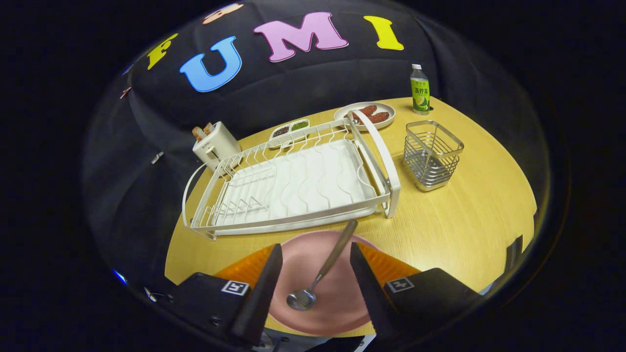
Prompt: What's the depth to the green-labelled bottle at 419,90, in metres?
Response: 0.329

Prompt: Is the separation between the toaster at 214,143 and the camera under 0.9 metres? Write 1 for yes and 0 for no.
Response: 1

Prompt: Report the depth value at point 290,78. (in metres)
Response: 0.550

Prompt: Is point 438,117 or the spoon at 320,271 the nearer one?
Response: spoon at 320,271

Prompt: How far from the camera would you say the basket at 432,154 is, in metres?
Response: 0.182

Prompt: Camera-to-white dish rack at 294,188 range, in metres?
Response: 0.346

